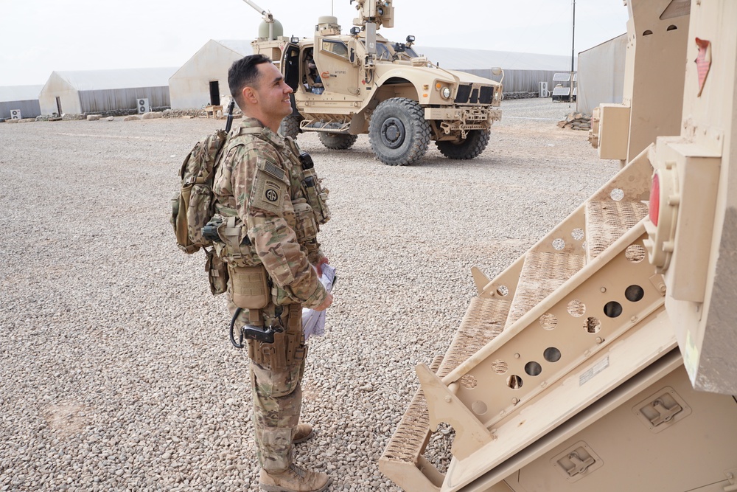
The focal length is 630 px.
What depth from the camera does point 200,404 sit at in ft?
9.37

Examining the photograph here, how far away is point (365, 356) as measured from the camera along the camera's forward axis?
328 cm

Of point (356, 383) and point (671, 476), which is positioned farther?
point (356, 383)

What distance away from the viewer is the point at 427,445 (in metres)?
2.26

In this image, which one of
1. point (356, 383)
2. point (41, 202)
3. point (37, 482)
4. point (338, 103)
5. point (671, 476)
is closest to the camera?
point (671, 476)

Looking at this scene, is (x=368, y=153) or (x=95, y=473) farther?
(x=368, y=153)

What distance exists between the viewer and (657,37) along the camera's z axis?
232cm

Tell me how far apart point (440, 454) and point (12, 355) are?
2450mm

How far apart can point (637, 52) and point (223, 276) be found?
1720 millimetres

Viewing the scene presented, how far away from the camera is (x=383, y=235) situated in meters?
5.69

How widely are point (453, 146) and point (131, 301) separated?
737 cm

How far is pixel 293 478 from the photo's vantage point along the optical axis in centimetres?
222

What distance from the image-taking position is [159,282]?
460 centimetres

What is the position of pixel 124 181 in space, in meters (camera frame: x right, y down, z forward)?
(-3.57, -0.95, 9.21)

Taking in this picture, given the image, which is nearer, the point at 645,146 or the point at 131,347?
the point at 645,146

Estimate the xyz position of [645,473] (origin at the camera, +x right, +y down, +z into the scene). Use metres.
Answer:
(0.68, 0.56, 1.54)

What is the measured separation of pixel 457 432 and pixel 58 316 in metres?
3.10

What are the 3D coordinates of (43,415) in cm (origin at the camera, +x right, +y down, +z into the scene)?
(-145, 76, 281)

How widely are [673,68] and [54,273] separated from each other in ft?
14.8

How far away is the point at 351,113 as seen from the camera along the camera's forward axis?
10.6m

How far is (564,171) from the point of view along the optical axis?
8867 millimetres

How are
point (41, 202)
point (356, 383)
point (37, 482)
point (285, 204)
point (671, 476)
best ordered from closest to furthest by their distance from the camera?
1. point (671, 476)
2. point (285, 204)
3. point (37, 482)
4. point (356, 383)
5. point (41, 202)

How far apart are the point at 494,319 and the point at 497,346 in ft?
3.12
